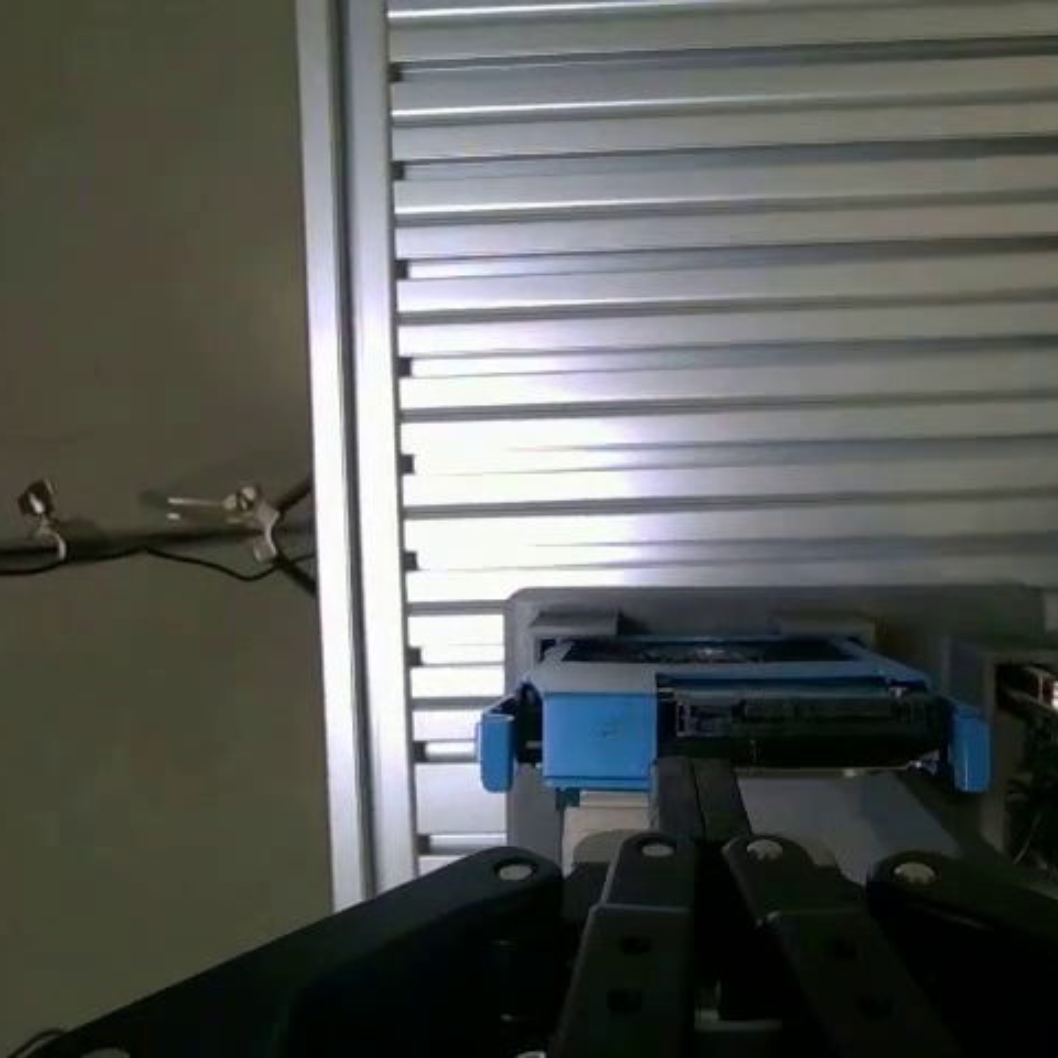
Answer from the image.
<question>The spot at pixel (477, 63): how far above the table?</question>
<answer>about 0.0 cm</answer>
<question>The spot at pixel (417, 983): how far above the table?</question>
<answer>about 27.1 cm</answer>
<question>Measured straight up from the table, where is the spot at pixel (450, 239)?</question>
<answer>about 0.0 cm</answer>
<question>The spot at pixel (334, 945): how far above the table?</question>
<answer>about 27.5 cm</answer>
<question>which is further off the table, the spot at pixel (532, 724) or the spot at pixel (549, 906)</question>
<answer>the spot at pixel (549, 906)</answer>
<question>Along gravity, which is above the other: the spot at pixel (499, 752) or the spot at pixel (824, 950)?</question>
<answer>the spot at pixel (824, 950)</answer>
